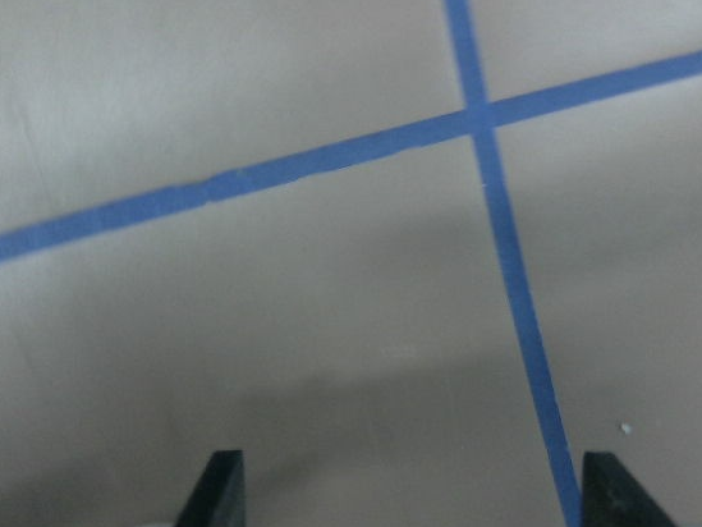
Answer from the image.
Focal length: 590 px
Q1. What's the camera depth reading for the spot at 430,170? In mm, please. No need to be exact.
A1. 259 millimeters

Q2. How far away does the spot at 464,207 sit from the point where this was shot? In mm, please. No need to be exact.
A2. 261 millimeters

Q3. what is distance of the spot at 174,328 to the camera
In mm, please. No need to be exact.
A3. 254 millimeters

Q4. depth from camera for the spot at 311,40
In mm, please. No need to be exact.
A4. 252 millimeters

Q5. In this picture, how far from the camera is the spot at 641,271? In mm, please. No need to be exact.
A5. 271 millimeters

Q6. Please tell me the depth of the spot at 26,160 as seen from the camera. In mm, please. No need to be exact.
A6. 245 millimeters

